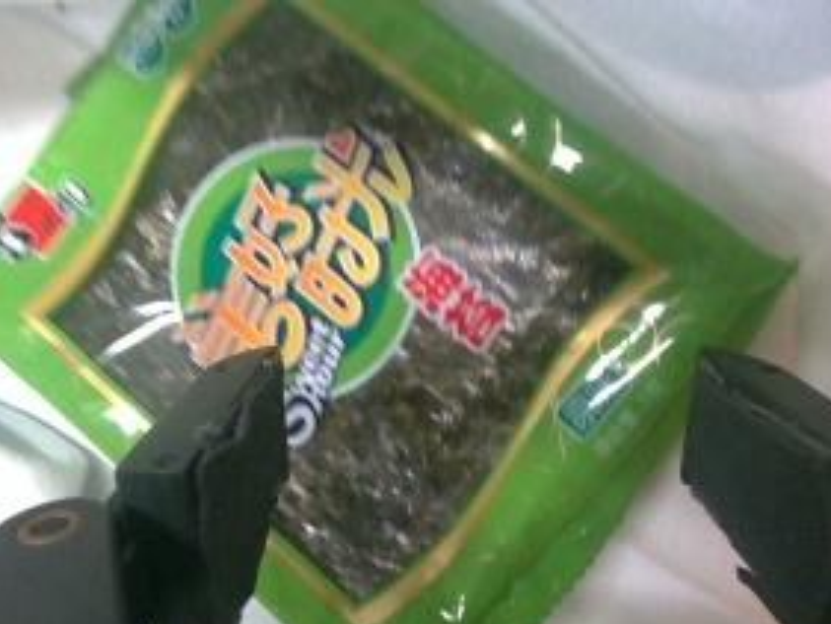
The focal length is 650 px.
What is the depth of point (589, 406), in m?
0.11
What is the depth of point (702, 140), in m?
0.11
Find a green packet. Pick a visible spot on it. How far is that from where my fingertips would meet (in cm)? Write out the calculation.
Where the fingertips would meet: pixel (481, 391), depth ≈ 11.2 cm
Green packet: pixel (309, 187), depth ≈ 12.3 cm
Forward = object depth - fingertip depth = 12.3 - 11.2 = 1.1 cm
Right of the fingertips ≈ -3.2 cm
Down from the fingertips ≈ -3.8 cm
Straight-line distance = sqrt(forward^2 + right^2 + down^2) = sqrt(1.1^2 + (-3.2)^2 + (-3.8)^2) = 5.1 cm
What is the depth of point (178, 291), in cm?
12.8
